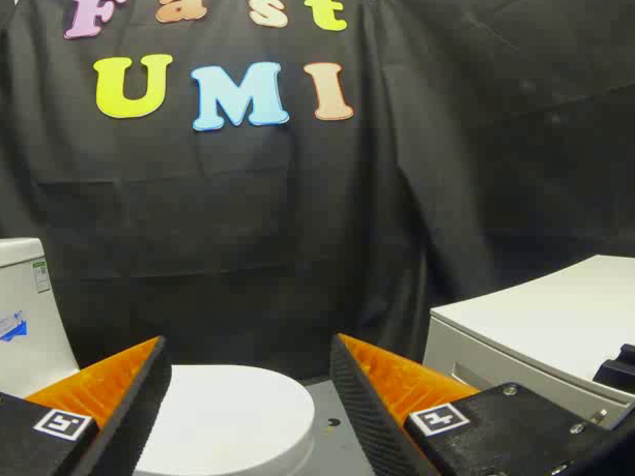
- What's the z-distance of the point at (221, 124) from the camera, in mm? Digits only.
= 1154
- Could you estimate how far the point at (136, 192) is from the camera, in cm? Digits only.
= 104
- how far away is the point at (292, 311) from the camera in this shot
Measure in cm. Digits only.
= 117
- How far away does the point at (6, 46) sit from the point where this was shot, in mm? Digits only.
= 786
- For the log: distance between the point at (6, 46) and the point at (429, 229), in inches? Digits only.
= 79
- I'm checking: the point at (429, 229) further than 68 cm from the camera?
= Yes.
